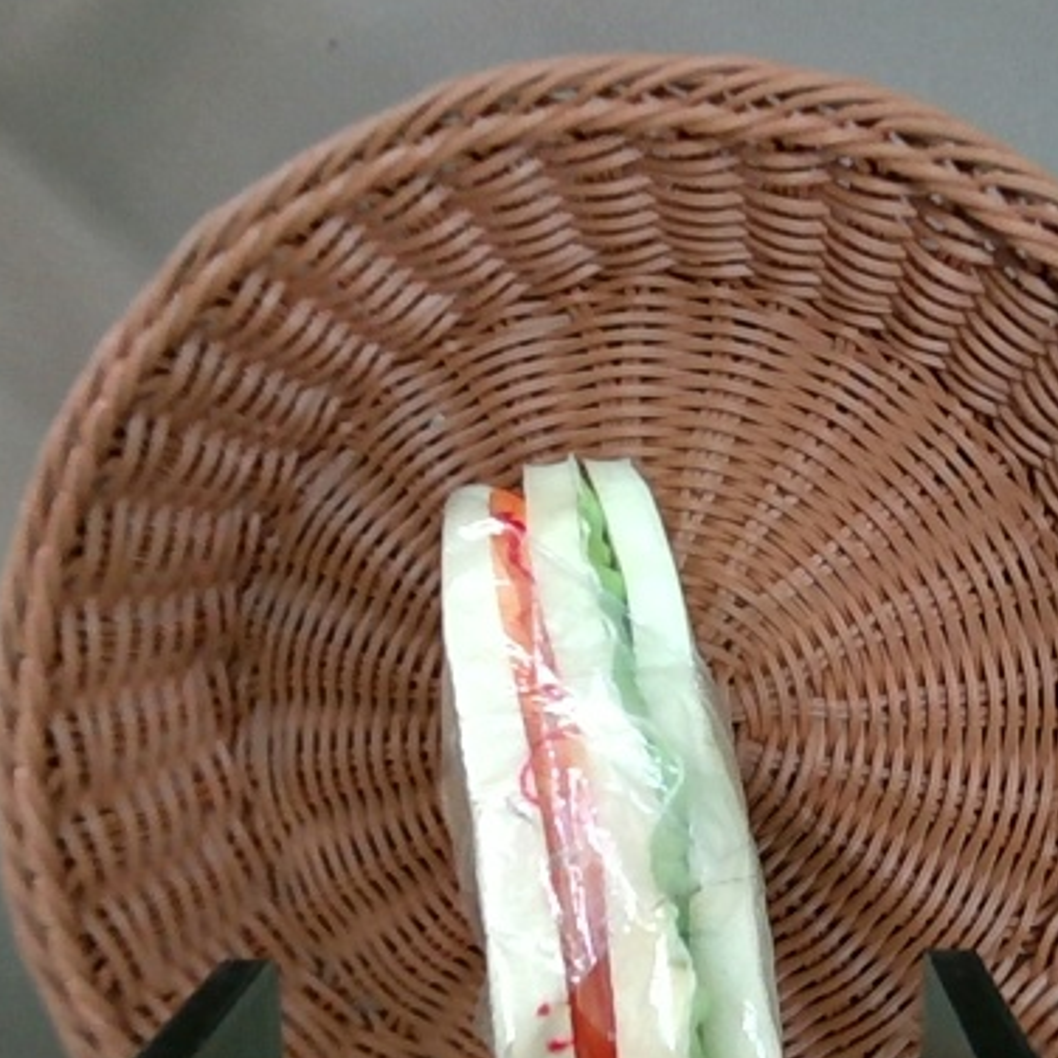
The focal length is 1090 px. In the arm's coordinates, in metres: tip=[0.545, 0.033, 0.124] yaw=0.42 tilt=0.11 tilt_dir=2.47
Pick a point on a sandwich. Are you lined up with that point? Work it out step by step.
Sandwich: pixel (614, 862)
Where the gripper would land: (615, 855)
Error right in the image ≈ -0.001 m
Error up in the image ≈ -0.002 m
Image right, in the arm's axes = (cos(yaw), sin(yaw)) = (cos(0.42), sin(0.42)) = (0.913, 0.408)
Image up, in the arm's axes = (-sin(yaw), cos(yaw)) = (-0.408, 0.913)
Move = error right × image right + error up × image up = -0.001 × (0.913, 0.408) + (-0.002) × (-0.408, 0.913) = (0.000, -0.002) m
Target = tip + move = (0.545, 0.033) + (0.000, -0.002) = (0.545, 0.031) m
Distance to move = √(0.000² + (-0.002)²) = 0.002 m
Lined up (within 0.02 m)? 0.002 < 0.02, so yes
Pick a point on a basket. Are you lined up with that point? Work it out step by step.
Basket: pixel (1008, 595)
Where the gripper would land: (615, 855)
Error right in the image ≈ 0.089 m
Error up in the image ≈ 0.038 m
Image right, in the arm's axes = (cos(yaw), sin(yaw)) = (cos(0.42), sin(0.42)) = (0.913, 0.408)
Image up, in the arm's axes = (-sin(yaw), cos(yaw)) = (-0.408, 0.913)
Move = error right × image right + error up × image up = 0.089 × (0.913, 0.408) + 0.038 × (-0.408, 0.913) = (0.066, 0.071) m
Target = tip + move = (0.545, 0.033) + (0.066, 0.071) = (0.611, 0.104) m
Distance to move = √(0.066² + 0.071²) = 0.097 m
Lined up (within 0.02 m)? 0.097 ≥ 0.02, so no
